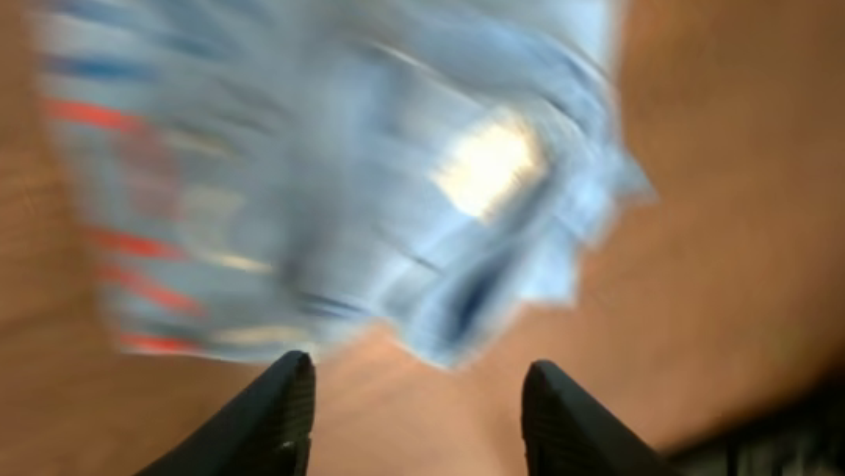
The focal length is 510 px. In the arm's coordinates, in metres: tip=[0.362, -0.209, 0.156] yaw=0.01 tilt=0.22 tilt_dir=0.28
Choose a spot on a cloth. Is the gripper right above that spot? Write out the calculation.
Cloth: pixel (335, 118)
Spot straight below the gripper: (347, 139)
Gap right in the image: about -0.006 m
Gap up in the image: about 0.010 m
Image right, in the arm's axes = (cos(yaw), sin(yaw)) = (cos(0.01), sin(0.01)) = (1.000, 0.010)
Image up, in the arm's axes = (-sin(yaw), cos(yaw)) = (-0.010, 1.000)
Move = gap right * image right + gap up * image up = -0.006 * (1.000, 0.010) + 0.010 * (-0.010, 1.000) = (-0.006, 0.010) m
New position = tip + move = (0.362, -0.209) + (-0.006, 0.010) = (0.356, -0.199) m
Distance to move = sqrt((-0.006)^2 + 0.010^2) = 0.012 m
Lined up (within 0.02 m)? 0.012 < 0.02, so yes
